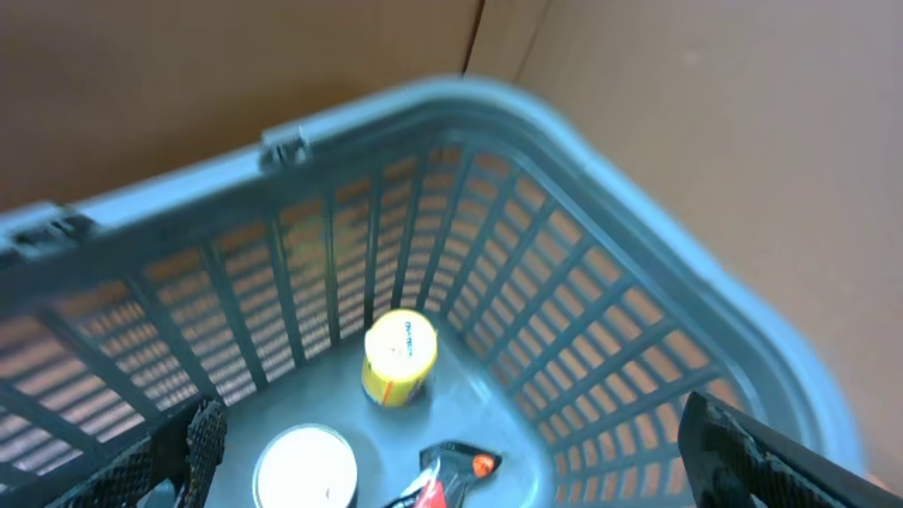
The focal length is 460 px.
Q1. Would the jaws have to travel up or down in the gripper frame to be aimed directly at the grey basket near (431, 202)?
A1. down

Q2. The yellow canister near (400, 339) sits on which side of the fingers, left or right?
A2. left

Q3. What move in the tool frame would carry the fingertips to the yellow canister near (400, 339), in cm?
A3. 4.1 left, 14.9 down, 22.8 forward

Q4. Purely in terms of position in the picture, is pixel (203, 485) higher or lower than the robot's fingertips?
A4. lower

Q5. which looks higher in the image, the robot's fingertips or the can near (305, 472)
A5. the robot's fingertips

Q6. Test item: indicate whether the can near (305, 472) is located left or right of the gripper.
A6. left

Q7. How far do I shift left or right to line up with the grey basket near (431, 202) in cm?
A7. 1.6 left

